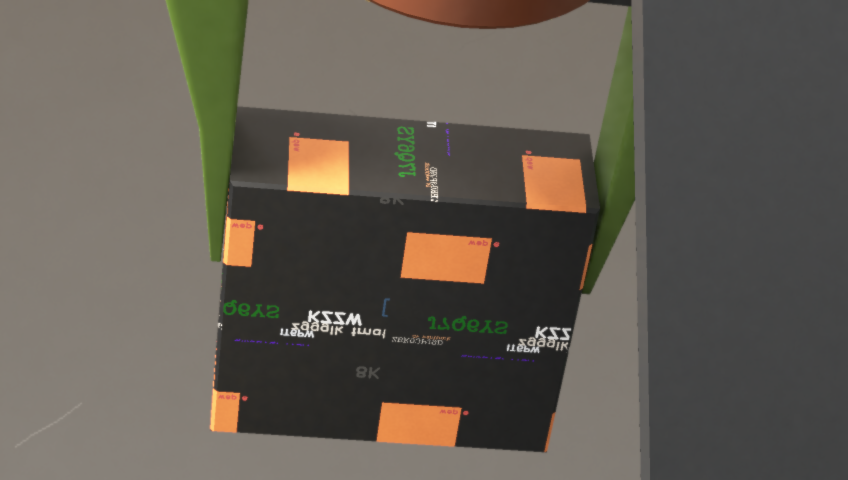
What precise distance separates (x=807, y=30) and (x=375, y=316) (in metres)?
0.20

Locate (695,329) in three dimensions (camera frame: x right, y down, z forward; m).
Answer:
(0.042, 0.014, 0.339)

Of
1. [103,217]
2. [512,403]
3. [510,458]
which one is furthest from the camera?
[103,217]

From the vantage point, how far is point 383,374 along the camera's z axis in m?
0.50

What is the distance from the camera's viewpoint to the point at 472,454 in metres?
0.76

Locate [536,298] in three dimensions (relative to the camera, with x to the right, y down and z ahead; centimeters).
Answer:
(2.5, 1.3, 48.4)

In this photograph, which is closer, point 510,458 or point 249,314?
point 249,314

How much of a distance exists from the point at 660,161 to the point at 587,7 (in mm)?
648

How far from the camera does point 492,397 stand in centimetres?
50.3

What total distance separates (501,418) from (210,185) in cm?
9.3

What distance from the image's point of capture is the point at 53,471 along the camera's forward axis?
2.520 ft

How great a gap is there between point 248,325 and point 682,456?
0.506 ft

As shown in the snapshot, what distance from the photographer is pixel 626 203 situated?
0.47m

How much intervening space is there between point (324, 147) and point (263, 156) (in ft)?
0.05

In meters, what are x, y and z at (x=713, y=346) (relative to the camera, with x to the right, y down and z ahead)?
(0.045, 0.017, 0.342)

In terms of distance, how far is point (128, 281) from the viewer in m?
0.84

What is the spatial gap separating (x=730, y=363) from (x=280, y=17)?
64.6cm

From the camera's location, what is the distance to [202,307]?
0.83 m

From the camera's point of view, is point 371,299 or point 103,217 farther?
point 103,217

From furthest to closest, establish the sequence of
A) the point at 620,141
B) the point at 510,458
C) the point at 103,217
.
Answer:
the point at 103,217, the point at 510,458, the point at 620,141

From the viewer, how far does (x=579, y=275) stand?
48.0cm

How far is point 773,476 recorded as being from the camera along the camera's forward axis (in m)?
0.36

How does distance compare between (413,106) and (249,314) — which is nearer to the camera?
(249,314)
